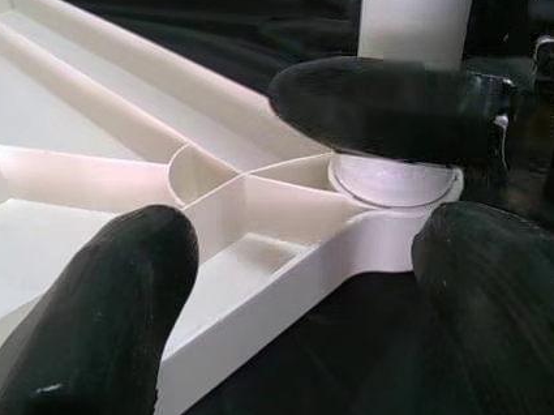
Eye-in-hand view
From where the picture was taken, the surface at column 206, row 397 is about 13 cm away.
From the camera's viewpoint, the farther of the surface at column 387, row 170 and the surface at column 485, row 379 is the surface at column 387, row 170.
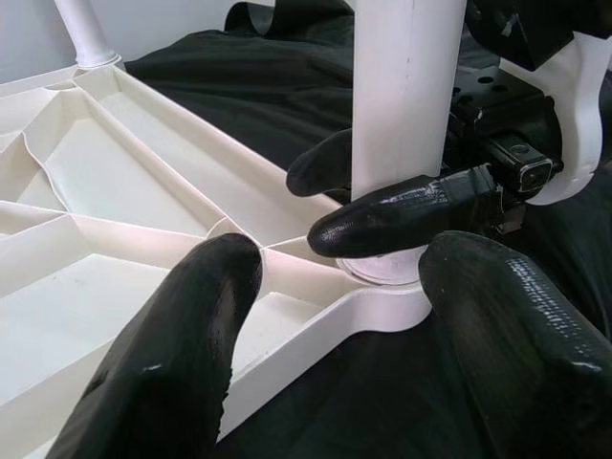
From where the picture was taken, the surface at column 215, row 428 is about 7 cm away.
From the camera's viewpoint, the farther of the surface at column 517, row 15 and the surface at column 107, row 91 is the surface at column 107, row 91.
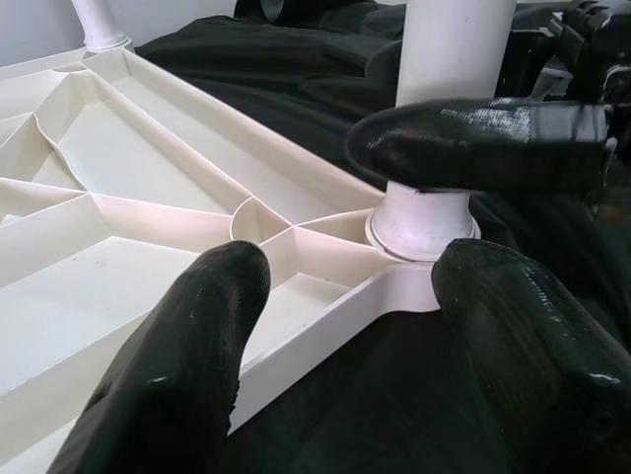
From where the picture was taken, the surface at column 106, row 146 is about 24 cm away.
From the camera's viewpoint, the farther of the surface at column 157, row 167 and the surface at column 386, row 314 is the surface at column 157, row 167.
